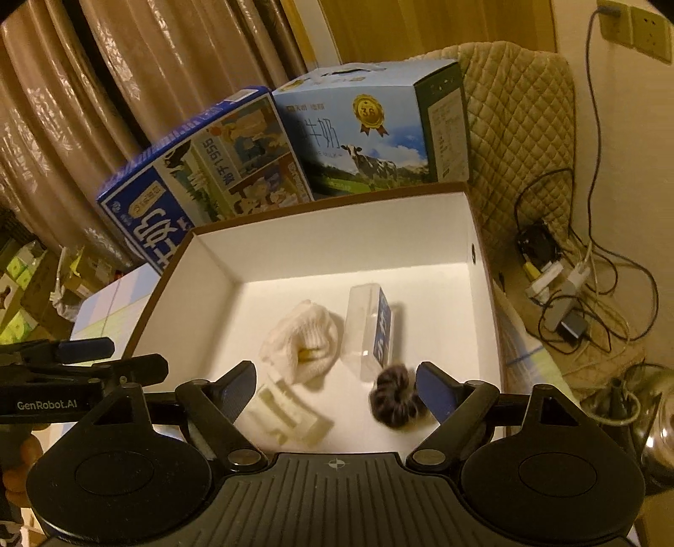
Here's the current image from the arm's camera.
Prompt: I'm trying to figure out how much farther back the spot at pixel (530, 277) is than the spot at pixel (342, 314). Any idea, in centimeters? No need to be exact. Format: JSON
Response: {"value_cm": 26}

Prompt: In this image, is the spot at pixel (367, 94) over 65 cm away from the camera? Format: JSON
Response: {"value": false}

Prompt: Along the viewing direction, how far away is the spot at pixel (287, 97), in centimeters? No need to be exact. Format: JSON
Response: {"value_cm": 40}

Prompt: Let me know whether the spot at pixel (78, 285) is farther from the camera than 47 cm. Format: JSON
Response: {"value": true}

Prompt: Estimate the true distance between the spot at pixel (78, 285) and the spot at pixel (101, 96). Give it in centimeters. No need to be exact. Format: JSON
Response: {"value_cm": 83}

